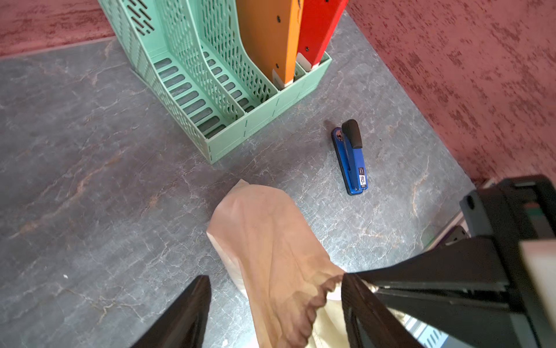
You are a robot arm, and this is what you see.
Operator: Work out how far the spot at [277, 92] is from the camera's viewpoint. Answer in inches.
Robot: I'd say 14.5 inches.
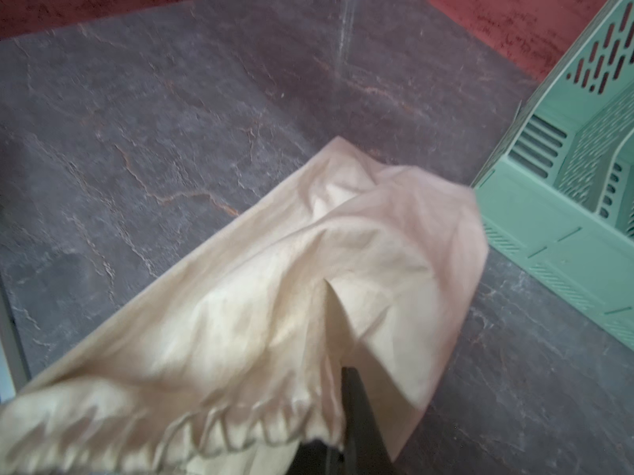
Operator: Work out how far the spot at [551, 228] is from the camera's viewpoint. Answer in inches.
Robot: I'd say 8.7 inches.
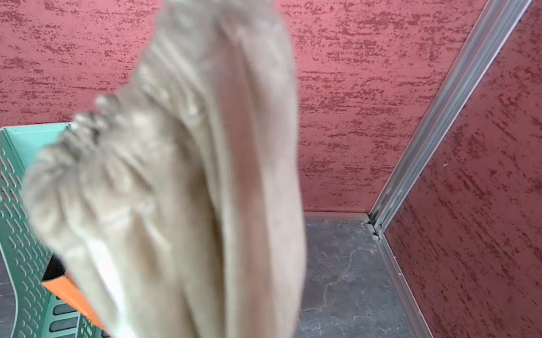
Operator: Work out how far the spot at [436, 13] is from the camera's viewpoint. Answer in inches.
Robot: I'd say 17.8 inches.
